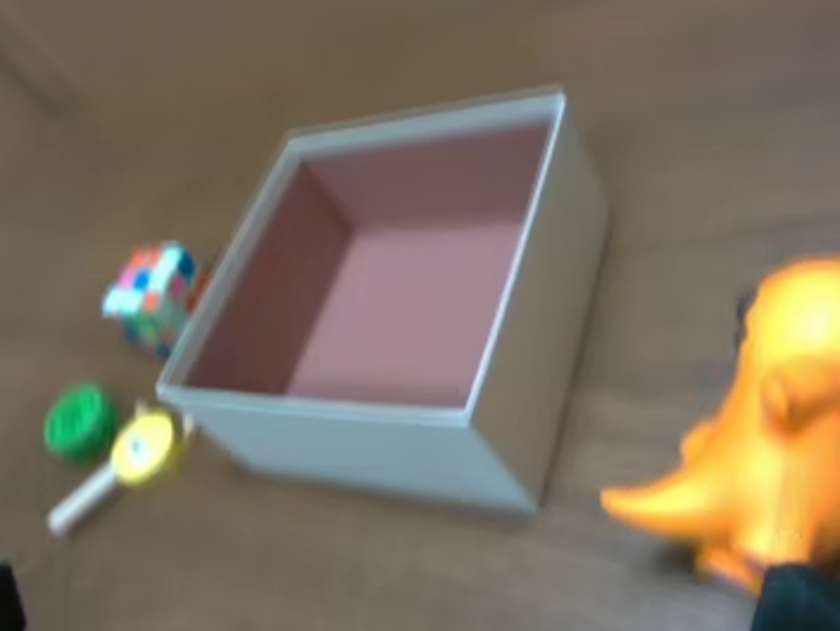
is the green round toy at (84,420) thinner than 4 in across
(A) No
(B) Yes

(B)

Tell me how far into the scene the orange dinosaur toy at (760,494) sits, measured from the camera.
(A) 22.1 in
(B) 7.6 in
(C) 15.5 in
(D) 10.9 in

(D)

